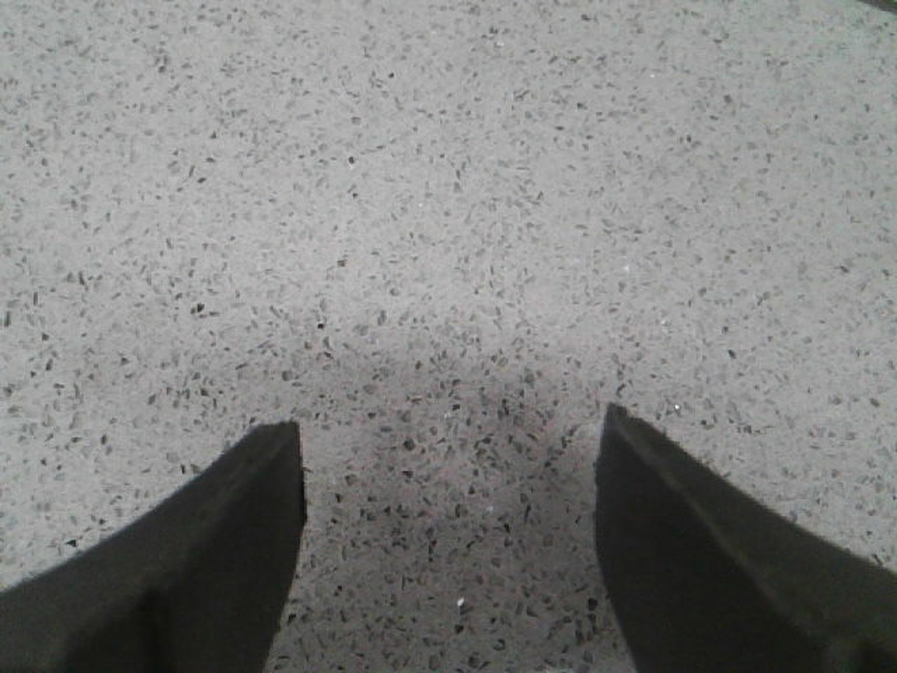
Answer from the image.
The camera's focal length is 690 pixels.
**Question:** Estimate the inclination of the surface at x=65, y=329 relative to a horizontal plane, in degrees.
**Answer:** 0 degrees

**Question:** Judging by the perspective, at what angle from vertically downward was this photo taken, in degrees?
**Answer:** 17 degrees

